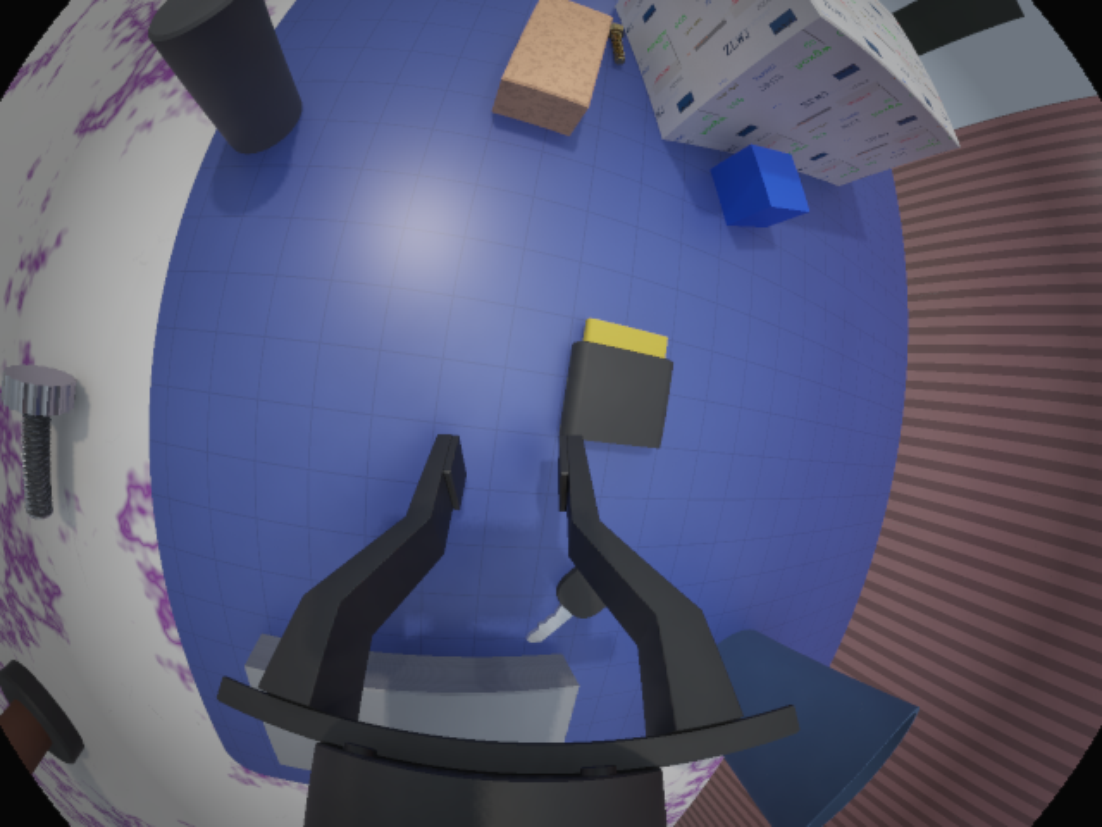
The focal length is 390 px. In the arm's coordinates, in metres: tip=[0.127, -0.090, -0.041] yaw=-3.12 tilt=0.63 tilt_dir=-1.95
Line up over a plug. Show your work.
Plug: pixel (617, 386)
Where the gripper would land, going straight down: (498, 443)
Offset right in the picture ≈ 0.037 m
Offset up in the picture ≈ 0.018 m
Picture right, in the arm's axes = (cos(yaw), sin(yaw)) = (cos(-3.12), sin(-3.12)) = (-1.000, -0.022)
Picture up, in the arm's axes = (-sin(yaw), cos(yaw)) = (0.022, -1.000)
Move = offset right · picture right + offset up · picture up = 0.037 · (-1.000, -0.022) + 0.018 · (0.022, -1.000) = (-0.037, -0.019) m
Target = tip + move = (0.127, -0.090) + (-0.037, -0.019) = (0.090, -0.109) m
Length of the move = √((-0.037)² + (-0.019)²) = 0.042 m
Lined up before moving (within 0.02 m)? 0.042 ≥ 0.02, so no
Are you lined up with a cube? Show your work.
Cube: pixel (758, 188)
Where the gripper would land, going straight down: (498, 443)
Offset right in the picture ≈ 0.096 m
Offset up in the picture ≈ 0.099 m
Picture right, in the arm's axes = (cos(yaw), sin(yaw)) = (cos(-3.12), sin(-3.12)) = (-1.000, -0.022)
Picture up, in the arm's axes = (-sin(yaw), cos(yaw)) = (0.022, -1.000)
Move = offset right · picture right + offset up · picture up = 0.096 · (-1.000, -0.022) + 0.099 · (0.022, -1.000) = (-0.094, -0.101) m
Target = tip + move = (0.127, -0.090) + (-0.094, -0.101) = (0.033, -0.191) m
Length of the move = √((-0.094)² + (-0.101)²) = 0.138 m
Lined up (within 0.02 m)? 0.138 ≥ 0.02, so no
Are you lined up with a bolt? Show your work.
Bolt: pixel (617, 42)
Where the gripper would land, going straight down: (498, 443)
Offset right in the picture ≈ 0.046 m
Offset up in the picture ≈ 0.176 m
Picture right, in the arm's axes = (cos(yaw), sin(yaw)) = (cos(-3.12), sin(-3.12)) = (-1.000, -0.022)
Picture up, in the arm's axes = (-sin(yaw), cos(yaw)) = (0.022, -1.000)
Move = offset right · picture right + offset up · picture up = 0.046 · (-1.000, -0.022) + 0.176 · (0.022, -1.000) = (-0.042, -0.177) m
Target = tip + move = (0.127, -0.090) + (-0.042, -0.177) = (0.085, -0.267) m
Length of the move = √((-0.042)² + (-0.177)²) = 0.182 m
Lined up (within 0.02 m)? 0.182 ≥ 0.02, so no
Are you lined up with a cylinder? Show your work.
Cylinder: pixel (257, 102)
Where the gripper would land, going straight down: (498, 443)
Offset right in the picture ≈ -0.084 m
Offset up in the picture ≈ 0.109 m
Picture right, in the arm's axes = (cos(yaw), sin(yaw)) = (cos(-3.12), sin(-3.12)) = (-1.000, -0.022)
Picture up, in the arm's axes = (-sin(yaw), cos(yaw)) = (0.022, -1.000)
Move = offset right · picture right + offset up · picture up = -0.084 · (-1.000, -0.022) + 0.109 · (0.022, -1.000) = (0.086, -0.107) m
Target = tip + move = (0.127, -0.090) + (0.086, -0.107) = (0.213, -0.197) m
Length of the move = √(0.086² + (-0.107)²) = 0.137 m
Lined up (within 0.02 m)? 0.137 ≥ 0.02, so no
